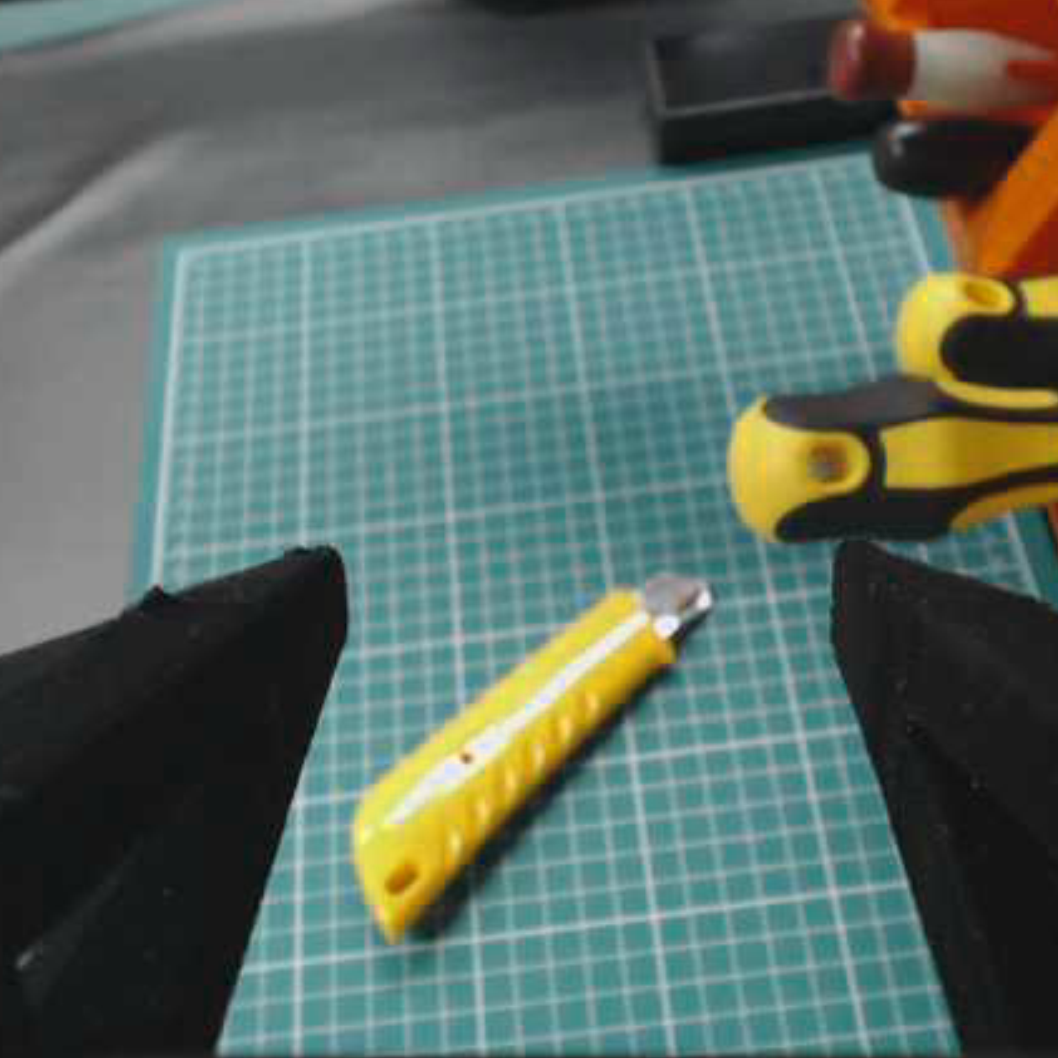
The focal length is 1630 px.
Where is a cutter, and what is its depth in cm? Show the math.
Location: (529, 742)
Opposite edges: (480, 697), (562, 775)
Apparent size = sqrt((562 - 480)^2 + (775 - 697)^2) = 113 px
True size: about 3.3 cm
Distance from the camera = focal length * true size / apparent size = 1630 * 3.3 / 113 = 47.6 cm
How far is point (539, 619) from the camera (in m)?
0.502
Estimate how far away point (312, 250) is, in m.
0.613
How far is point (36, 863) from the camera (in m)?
0.079
